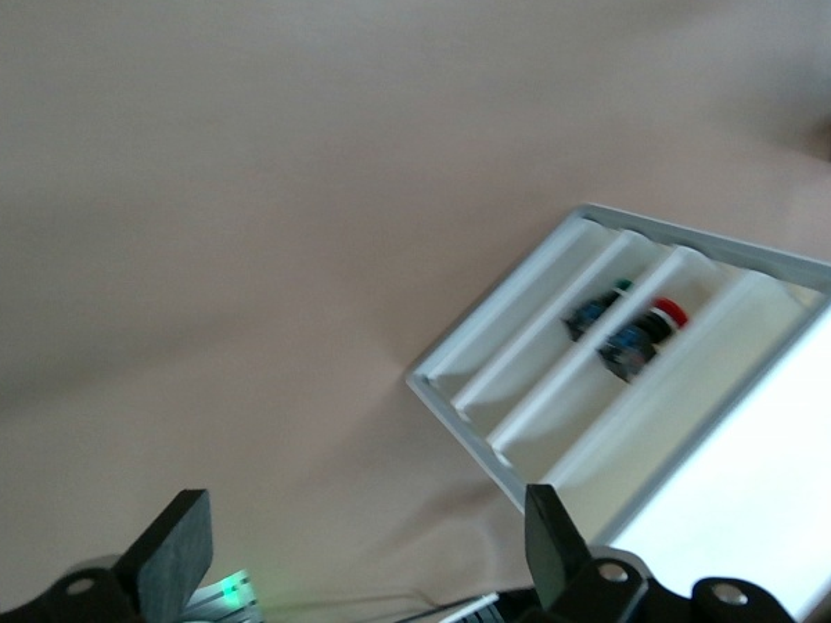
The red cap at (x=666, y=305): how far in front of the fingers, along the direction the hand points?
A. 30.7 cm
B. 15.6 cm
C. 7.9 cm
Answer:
A
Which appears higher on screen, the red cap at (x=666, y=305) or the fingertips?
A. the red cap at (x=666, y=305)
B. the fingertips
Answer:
A
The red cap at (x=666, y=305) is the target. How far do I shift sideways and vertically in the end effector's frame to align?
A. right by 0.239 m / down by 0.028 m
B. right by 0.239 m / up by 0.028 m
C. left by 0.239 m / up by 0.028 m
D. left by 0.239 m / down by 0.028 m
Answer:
B
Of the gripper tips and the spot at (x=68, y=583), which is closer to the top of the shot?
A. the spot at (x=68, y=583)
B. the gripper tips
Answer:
B
